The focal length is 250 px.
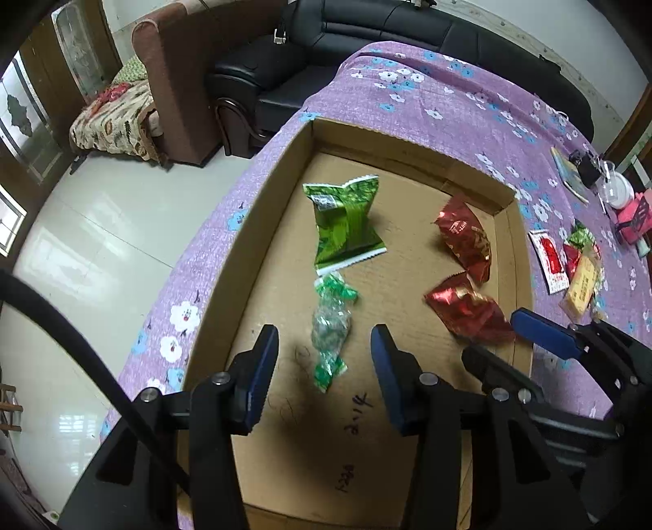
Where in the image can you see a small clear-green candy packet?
(330, 326)

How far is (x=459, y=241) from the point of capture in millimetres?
159

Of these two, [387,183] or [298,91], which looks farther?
[298,91]

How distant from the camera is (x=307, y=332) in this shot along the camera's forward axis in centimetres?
15.4

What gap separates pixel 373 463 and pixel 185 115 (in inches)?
51.17

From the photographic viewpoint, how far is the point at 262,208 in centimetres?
15.6

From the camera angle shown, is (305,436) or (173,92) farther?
(173,92)

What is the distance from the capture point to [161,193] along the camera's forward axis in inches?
44.97

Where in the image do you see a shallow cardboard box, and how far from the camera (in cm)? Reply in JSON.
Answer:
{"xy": [265, 228], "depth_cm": 16.5}

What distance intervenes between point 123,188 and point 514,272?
183.7 centimetres

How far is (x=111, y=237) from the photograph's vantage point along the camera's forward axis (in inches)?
40.99

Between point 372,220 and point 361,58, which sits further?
point 361,58

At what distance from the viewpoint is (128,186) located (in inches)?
46.08

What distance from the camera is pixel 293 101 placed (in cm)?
84.4

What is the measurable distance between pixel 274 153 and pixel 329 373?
195mm

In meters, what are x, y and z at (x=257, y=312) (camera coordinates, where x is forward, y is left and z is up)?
(0.157, 0.043, -0.029)

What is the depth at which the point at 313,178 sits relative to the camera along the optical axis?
20.1 cm

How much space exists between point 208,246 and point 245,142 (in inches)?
46.34

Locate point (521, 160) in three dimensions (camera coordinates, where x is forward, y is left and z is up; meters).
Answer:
(0.258, -0.293, 0.160)

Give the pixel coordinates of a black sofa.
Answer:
[350,32]

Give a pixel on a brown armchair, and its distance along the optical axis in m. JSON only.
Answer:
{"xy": [183, 82], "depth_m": 0.723}

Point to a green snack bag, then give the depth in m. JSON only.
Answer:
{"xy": [346, 224], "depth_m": 0.147}
